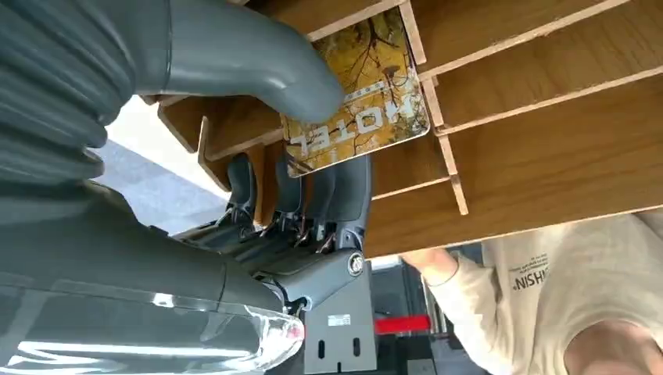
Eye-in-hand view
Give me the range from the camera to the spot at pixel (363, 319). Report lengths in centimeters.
98.7 cm.
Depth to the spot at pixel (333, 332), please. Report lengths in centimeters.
98.3 cm.
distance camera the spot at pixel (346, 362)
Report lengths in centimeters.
92.9 cm.
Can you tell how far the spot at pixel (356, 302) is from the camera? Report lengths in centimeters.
101.6 cm.
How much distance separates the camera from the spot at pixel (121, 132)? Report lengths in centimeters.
27.9 cm.
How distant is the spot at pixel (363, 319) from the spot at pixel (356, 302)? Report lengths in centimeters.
5.2 cm.
